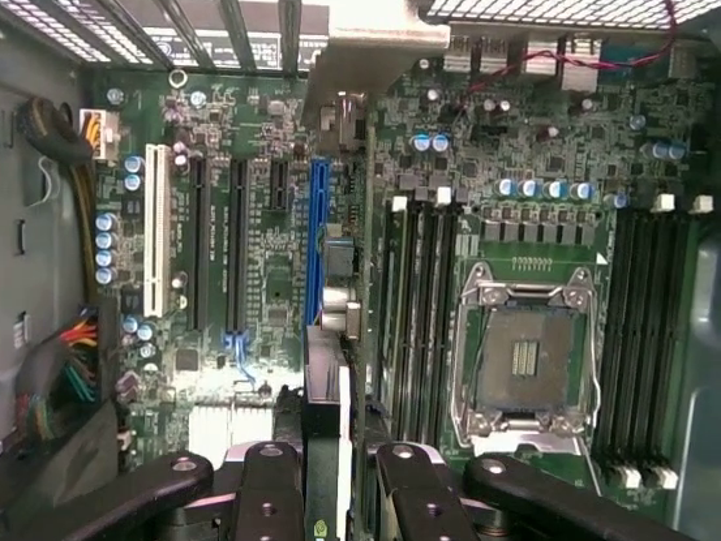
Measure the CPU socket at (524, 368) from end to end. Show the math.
Actual size ≈ 8.7 cm
Edges: (524, 282), (524, 443)
Apparent size = 443 - 282 = 161 px
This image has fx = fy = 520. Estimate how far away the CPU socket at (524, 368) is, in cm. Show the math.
Distance = focal length × actual size / apparent size = 520 × 8.7 / 161 = 28.1 cm
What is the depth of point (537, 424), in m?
0.278
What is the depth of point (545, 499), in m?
0.088
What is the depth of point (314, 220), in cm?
26.4
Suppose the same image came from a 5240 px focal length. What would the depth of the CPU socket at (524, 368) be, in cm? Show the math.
Distance = focal length × actual size / apparent size = 5240 × 8.7 / 161 = 283.2 cm
